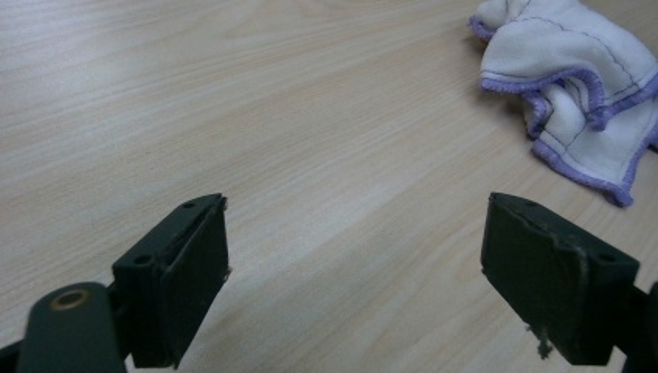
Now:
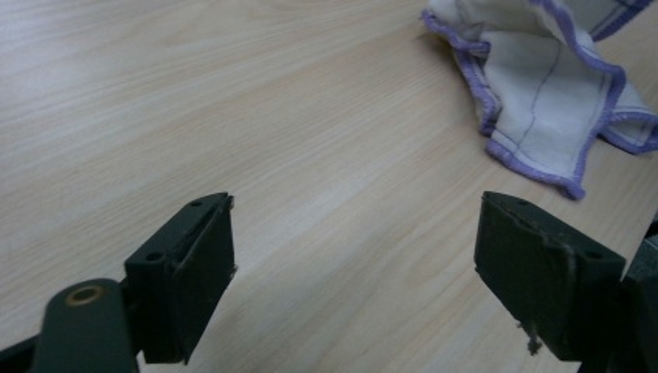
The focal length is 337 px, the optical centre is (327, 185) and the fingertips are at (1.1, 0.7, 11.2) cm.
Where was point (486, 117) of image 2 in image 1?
[536, 120]
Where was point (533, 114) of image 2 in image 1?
[585, 117]
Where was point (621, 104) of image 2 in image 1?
out of view
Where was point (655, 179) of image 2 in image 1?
out of view
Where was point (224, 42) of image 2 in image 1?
[276, 39]
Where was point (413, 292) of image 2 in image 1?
[448, 296]
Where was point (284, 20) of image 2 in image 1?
[336, 19]
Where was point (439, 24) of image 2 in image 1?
[488, 30]
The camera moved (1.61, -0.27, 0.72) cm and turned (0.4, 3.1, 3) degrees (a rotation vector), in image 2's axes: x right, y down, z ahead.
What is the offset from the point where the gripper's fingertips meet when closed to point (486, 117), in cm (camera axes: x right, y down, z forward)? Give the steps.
In image 1: (536, 120)
Lens distortion: small
With the camera's turn undone = (536, 120) rotated by (-0.4, -3.1, -3) degrees = (508, 114)
Disparity in x = 508 − 486 = 22 px
Pixels from centre = 508 − 327 = 181 px
Depth = (focal length × move right − pixels from centre × move ahead) ÷ disparity = (337 × 1.61 − 181 × 0.72) ÷ 22 = (542.57 − 130.32) ÷ 22 = 412.25 ÷ 22 = 18.7 cm
Right of the camera = (x − centre x) × depth ÷ focal length = (486 − 327) × 18.7 ÷ 337 = 8.8 cm
Down from the camera = (y − centre y) × depth ÷ focal length = (117 − 185) × 18.7 ÷ 337 = -3.8 cm
Offset = (right, down, depth) − fingertips = (8.8, -3.8, 18.7) − (1.1, 0.7, 11.2) = (7.7, -4.5, 7.5) cm
Would the fingertips close on that exact spot? no
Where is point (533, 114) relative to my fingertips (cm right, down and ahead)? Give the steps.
In image 1: (585, 117)
Lens distortion: small, but the parallax is too slight for a reliable depth
Depth by eye ≈ 18.5 cm
Right of the camera = (x − centre x) × depth ÷ focal length = (533 − 327) × 18.5 ÷ 337 = 11.3 cm
Down from the camera = (y − centre y) × depth ÷ focal length = (114 − 185) × 18.5 ÷ 337 = -3.9 cm
Offset = (right, down, depth) − fingertips = (11.3, -3.9, 18.5) − (1.1, 0.7, 11.2) = (10.2, -4.6, 7.3) cm
Would the fingertips close on that exact spot? no
